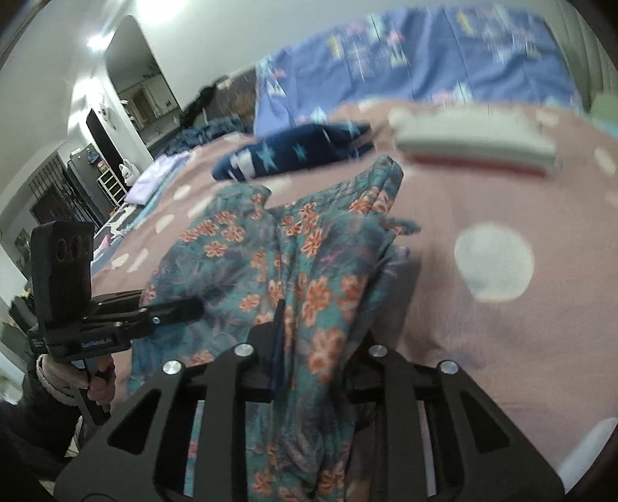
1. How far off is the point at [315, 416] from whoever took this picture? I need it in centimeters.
7.8cm from the camera.
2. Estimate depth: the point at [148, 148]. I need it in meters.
Roughly 2.596m.
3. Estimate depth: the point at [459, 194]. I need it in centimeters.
Roughly 20.1cm.
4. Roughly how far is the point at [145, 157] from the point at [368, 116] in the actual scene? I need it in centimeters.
My estimate is 326.4cm.
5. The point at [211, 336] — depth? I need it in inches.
That's 5.7in.
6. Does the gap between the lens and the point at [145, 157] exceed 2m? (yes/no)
yes
